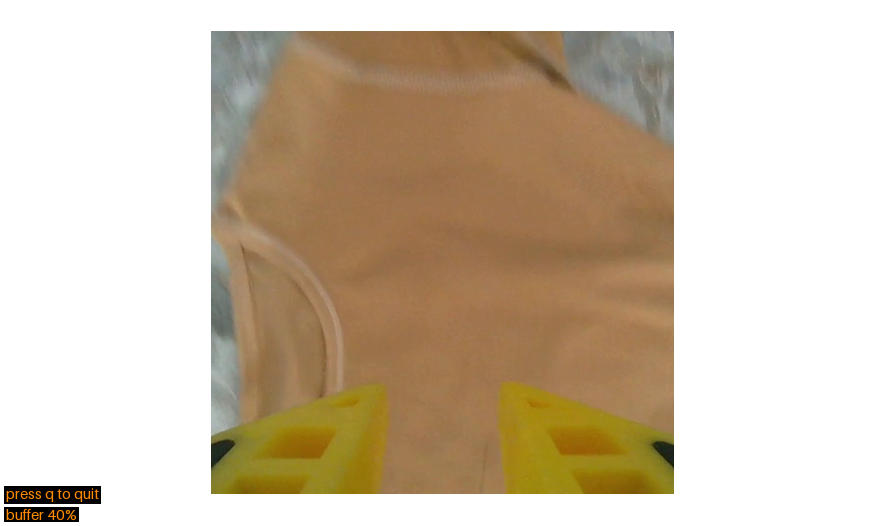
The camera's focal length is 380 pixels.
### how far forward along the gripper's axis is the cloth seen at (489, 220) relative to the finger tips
172 mm

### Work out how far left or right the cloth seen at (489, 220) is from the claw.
32 mm right

